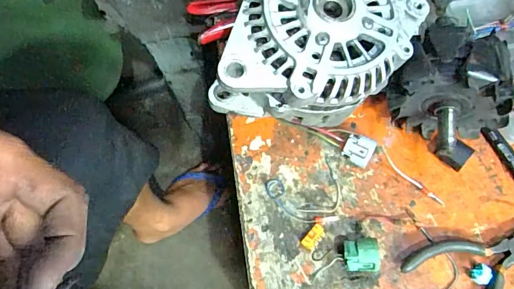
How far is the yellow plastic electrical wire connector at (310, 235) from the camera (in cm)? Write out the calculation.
Edge pixels: (322, 225), (304, 249)
Physical size: about 2.7 cm
Apparent size = sqrt((322 - 304)^2 + (249 - 225)^2) = 30 px
Focal length: about 400 px
Distance from the camera = focal length * physical size / apparent size = 400 * 2.7 / 30 = 36.0 cm
